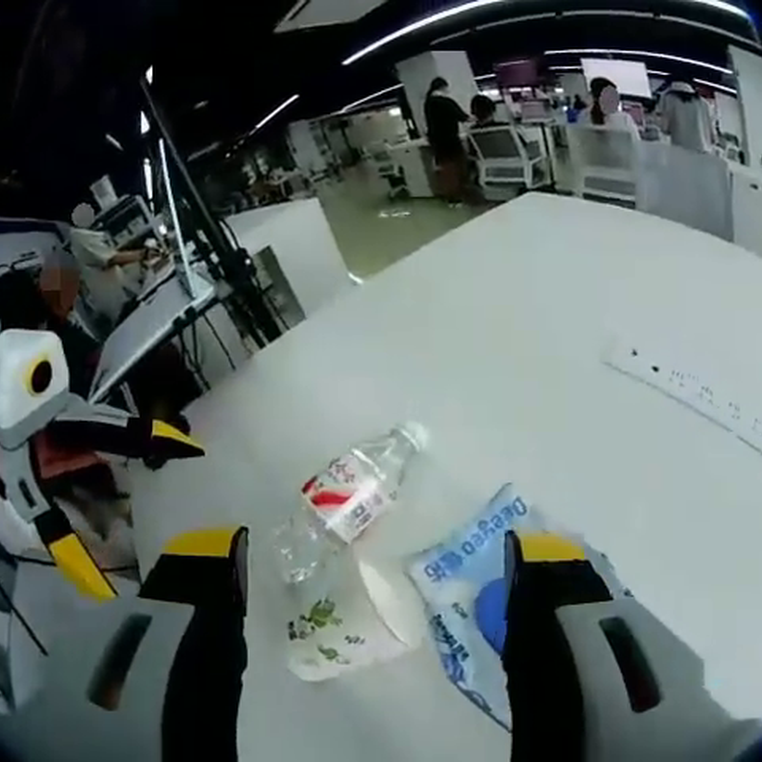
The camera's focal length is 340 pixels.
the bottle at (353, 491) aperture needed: 0.056 m.
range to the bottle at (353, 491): 0.244 m.
